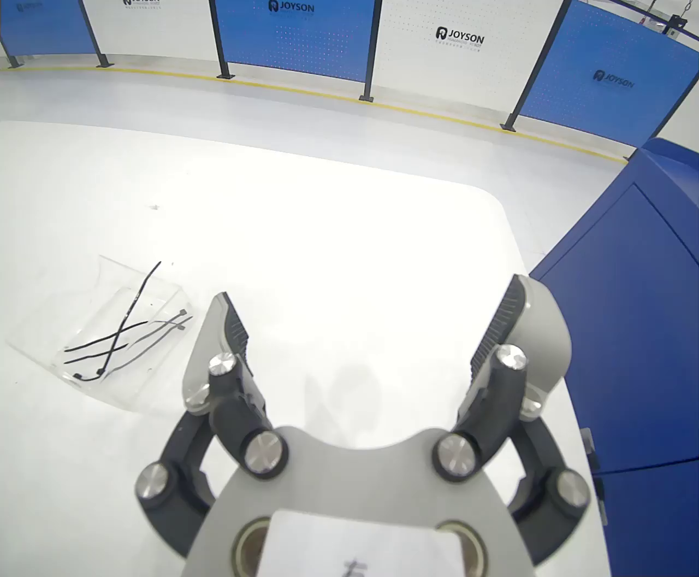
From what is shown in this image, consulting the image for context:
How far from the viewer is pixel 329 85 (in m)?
2.225

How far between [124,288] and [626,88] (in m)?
3.046

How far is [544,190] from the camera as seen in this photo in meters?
1.721

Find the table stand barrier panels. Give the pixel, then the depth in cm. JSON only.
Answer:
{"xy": [296, 37], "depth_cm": 197.4}

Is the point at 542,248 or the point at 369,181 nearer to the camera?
the point at 369,181

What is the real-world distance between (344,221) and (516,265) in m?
0.251

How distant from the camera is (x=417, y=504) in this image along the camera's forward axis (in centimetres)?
5.0

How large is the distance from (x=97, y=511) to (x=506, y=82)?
273.6 centimetres

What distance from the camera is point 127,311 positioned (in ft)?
0.792

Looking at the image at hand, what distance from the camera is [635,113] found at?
193.2 centimetres

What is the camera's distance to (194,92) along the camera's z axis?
2.020 m

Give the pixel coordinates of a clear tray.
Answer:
(157,309)

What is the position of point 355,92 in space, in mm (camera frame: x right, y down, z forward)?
(-136, -1625, 2233)

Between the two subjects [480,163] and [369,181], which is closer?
[369,181]

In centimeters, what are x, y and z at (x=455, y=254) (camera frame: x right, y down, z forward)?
(11.8, -2.0, 33.6)

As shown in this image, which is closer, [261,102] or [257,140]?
[257,140]

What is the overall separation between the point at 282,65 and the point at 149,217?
99.43 inches

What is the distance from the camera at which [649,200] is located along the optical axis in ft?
0.758

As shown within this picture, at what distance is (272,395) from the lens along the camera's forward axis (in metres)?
0.211
